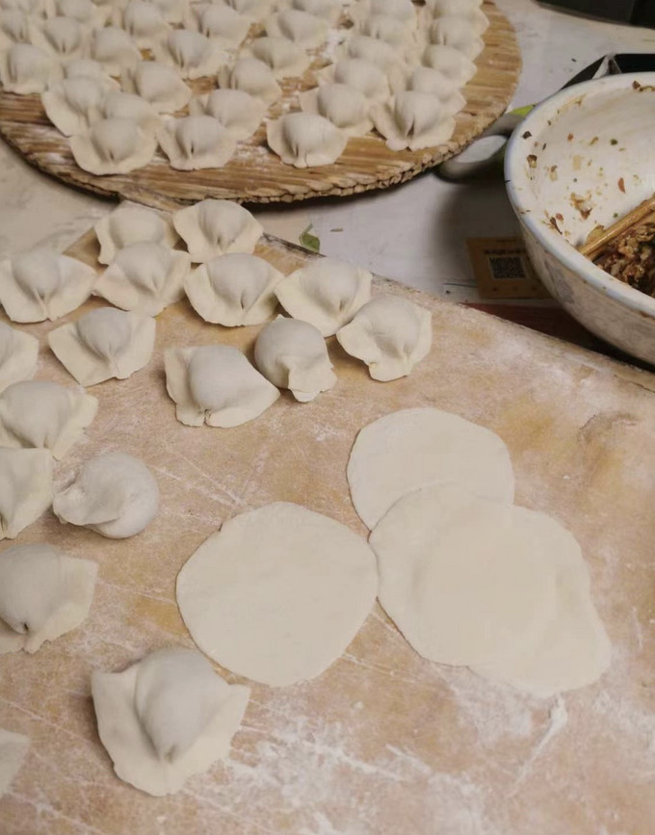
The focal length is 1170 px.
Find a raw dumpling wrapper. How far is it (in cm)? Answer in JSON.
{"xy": [166, 718], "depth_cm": 44.6}
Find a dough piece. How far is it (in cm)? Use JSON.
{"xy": [277, 592], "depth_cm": 49.5}
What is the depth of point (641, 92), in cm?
63.9
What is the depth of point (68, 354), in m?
0.576
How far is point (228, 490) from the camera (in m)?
0.529
